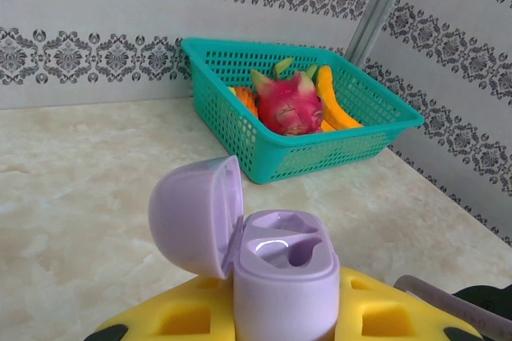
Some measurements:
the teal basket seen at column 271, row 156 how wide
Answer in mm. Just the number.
364

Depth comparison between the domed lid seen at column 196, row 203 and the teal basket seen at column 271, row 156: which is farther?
teal basket

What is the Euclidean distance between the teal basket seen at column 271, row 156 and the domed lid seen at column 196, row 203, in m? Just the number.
0.370

